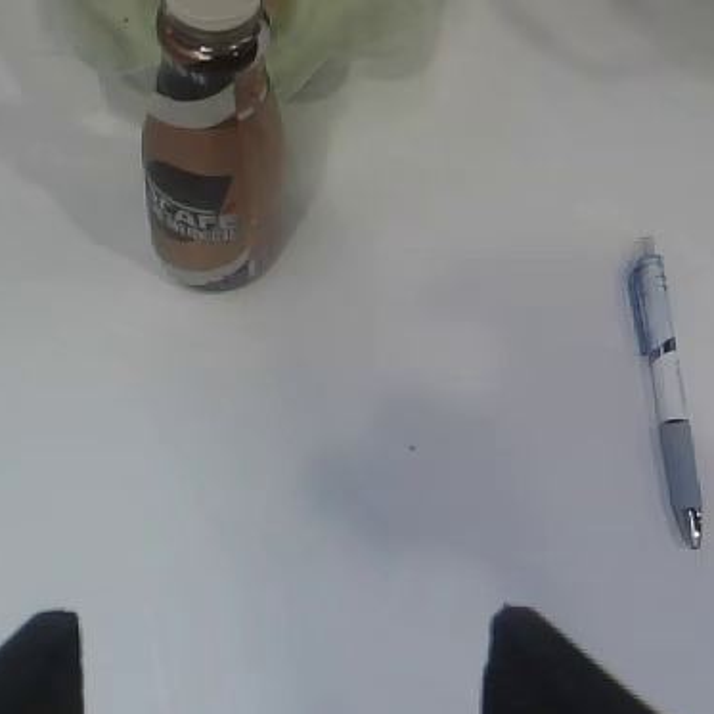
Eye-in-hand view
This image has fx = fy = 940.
Q1. How should I move — left/right, up/down — so the gripper aims at the brown coffee bottle @ (213,133)? Use a full sentence.
A1. The alignment correction needed for the brown coffee bottle @ (213,133) in the gripper's own frame is 2.3 centimeters to the left and 5.1 centimeters up.

Q2. Quick one: fingertip distance to the pen @ (646,278)? Use a full sentence.
A2. The gap between the jaw tips and the pen @ (646,278) is about 37.3 centimeters.

Q3. Tell me how much farther the gripper must advance to line up with the brown coffee bottle @ (213,133). Use a full sentence.
A3. Depth-wise, along the approach, the brown coffee bottle @ (213,133) lies in front of the fingers by 24.9 centimeters.

